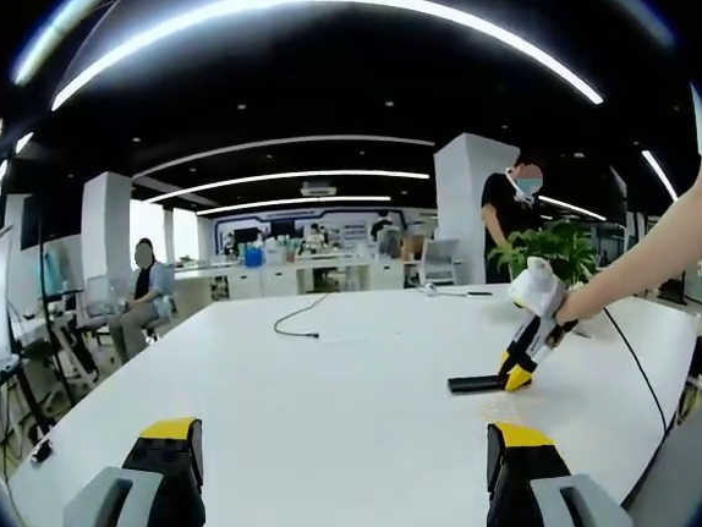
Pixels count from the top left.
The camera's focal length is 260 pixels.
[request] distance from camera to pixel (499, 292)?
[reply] Approximately 1.038 metres.
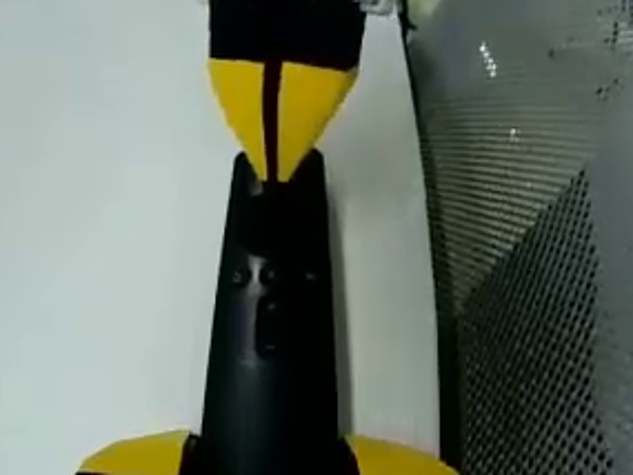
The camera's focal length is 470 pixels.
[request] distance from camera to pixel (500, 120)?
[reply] Approximately 0.197 metres.
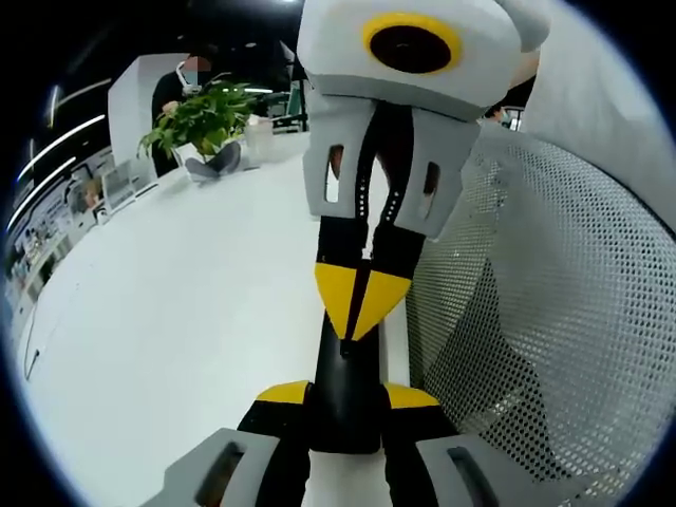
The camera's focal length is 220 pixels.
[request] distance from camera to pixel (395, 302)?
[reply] Approximately 0.103 metres.
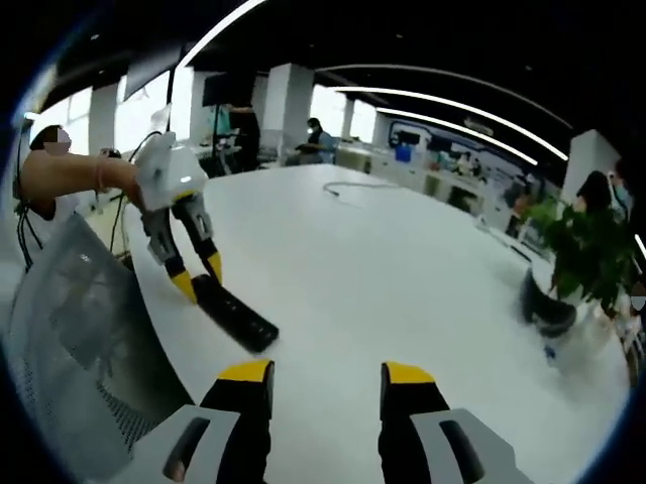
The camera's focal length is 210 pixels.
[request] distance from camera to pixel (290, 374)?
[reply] Approximately 0.193 metres.
